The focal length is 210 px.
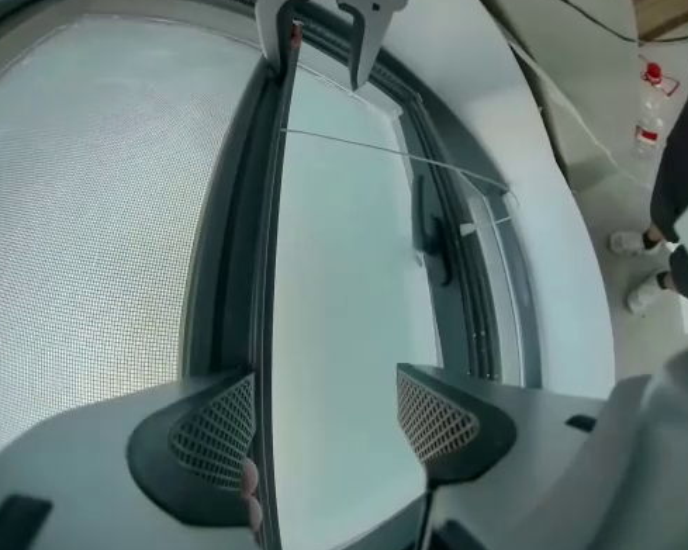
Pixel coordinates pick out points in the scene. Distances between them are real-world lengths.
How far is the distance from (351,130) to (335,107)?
0.06 metres

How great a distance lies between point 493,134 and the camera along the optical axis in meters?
0.58

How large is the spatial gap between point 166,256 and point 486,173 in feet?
3.40

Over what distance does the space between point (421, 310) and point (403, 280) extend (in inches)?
2.16

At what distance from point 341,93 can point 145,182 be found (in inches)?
16.87

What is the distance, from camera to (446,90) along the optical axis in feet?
1.48

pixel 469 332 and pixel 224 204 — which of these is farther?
pixel 469 332

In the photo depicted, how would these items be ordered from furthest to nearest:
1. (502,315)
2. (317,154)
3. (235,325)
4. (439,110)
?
(502,315)
(439,110)
(317,154)
(235,325)

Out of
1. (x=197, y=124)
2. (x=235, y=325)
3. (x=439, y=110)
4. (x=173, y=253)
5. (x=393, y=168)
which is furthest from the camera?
(x=439, y=110)

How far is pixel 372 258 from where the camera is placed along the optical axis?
275mm

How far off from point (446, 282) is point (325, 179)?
0.23 meters

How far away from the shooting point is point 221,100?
19.8 cm

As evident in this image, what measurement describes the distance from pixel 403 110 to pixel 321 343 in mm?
549

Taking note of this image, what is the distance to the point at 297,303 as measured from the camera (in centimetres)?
19.7

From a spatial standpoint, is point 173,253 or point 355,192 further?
point 355,192

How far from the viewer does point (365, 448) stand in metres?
0.20

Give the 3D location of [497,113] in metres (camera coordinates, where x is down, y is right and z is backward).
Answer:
(-0.499, 0.490, -0.491)

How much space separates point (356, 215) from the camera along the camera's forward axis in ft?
0.92

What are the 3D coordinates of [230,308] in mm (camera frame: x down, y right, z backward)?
(17, -56, -96)

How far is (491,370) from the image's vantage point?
0.26 meters

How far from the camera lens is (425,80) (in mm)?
426

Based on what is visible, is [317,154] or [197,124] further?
[317,154]

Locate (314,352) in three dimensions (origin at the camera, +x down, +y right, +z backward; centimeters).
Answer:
(7.4, -2.7, -19.3)
